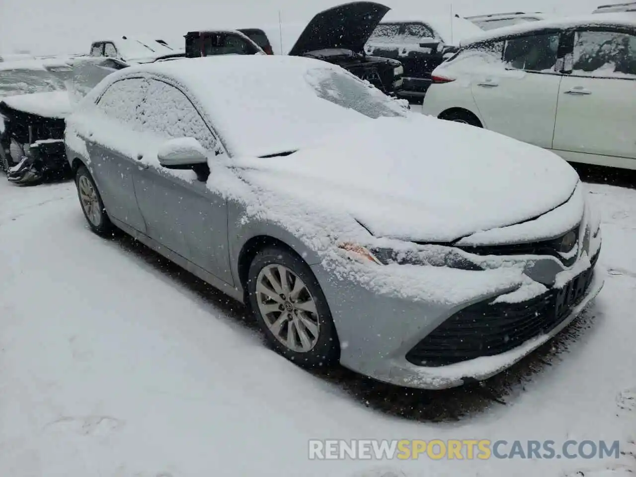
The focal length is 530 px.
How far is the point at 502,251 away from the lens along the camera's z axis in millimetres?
2303

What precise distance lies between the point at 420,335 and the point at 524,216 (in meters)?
0.74

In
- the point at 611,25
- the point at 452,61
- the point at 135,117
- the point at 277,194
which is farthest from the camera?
the point at 452,61

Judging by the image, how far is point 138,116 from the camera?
385cm

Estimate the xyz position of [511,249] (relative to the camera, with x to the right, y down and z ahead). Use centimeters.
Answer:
(84, 5, 232)

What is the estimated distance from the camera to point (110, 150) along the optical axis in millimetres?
4012

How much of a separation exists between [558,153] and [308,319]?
12.5 ft

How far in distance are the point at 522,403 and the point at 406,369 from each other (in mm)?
648

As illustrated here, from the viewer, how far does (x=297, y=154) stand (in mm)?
2982

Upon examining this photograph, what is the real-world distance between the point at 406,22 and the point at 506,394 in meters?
9.32

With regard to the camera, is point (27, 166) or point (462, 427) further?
point (27, 166)

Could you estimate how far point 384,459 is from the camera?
7.37 ft

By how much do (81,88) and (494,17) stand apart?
34.3 ft

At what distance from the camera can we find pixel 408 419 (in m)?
2.47

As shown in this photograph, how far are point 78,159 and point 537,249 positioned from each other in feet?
12.6

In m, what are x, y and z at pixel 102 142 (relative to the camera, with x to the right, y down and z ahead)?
(-1.68, -0.74, 4.13)

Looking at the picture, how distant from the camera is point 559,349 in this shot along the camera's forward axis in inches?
113

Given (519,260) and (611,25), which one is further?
(611,25)

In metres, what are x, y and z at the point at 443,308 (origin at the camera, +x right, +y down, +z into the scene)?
(0.51, 0.28, 2.17)

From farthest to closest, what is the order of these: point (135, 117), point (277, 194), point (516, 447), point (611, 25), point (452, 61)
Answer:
point (452, 61) > point (611, 25) > point (135, 117) > point (277, 194) > point (516, 447)

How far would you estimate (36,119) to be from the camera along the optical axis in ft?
20.1

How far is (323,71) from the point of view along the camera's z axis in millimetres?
3908

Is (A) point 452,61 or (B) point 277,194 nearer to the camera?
(B) point 277,194
